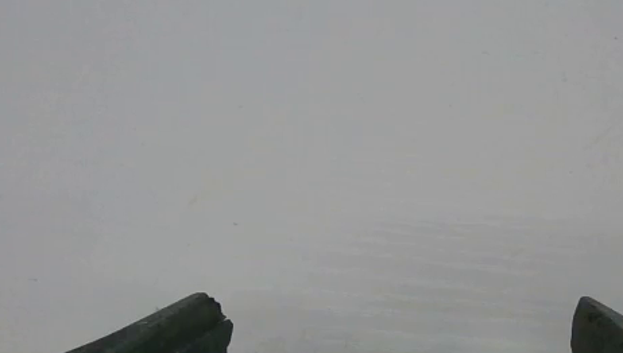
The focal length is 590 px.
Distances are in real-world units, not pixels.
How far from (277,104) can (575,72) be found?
0.382 ft

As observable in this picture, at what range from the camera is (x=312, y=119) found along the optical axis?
0.229 meters

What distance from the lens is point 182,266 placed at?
205mm

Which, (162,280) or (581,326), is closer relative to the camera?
(581,326)

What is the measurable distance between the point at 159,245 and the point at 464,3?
0.156 meters

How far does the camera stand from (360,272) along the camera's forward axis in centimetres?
19.1

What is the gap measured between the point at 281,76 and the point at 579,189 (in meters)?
0.123

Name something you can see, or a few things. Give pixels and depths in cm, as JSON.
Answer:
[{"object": "tabletop", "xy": [441, 112], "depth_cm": 22.0}]

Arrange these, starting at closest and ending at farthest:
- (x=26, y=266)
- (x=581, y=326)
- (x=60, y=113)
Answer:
1. (x=581, y=326)
2. (x=26, y=266)
3. (x=60, y=113)

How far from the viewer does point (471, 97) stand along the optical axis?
22.1cm

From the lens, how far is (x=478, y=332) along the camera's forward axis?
17.3 cm

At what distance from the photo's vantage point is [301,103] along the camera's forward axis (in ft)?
0.767

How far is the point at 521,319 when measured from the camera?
0.564ft

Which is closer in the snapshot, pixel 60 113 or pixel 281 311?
pixel 281 311

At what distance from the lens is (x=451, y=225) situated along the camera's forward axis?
0.194m

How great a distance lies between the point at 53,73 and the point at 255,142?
9.6 centimetres

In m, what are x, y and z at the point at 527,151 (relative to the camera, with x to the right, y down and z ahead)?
(0.078, -0.009, 0.204)

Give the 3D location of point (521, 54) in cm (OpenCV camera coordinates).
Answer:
(8.3, -4.9, 22.9)
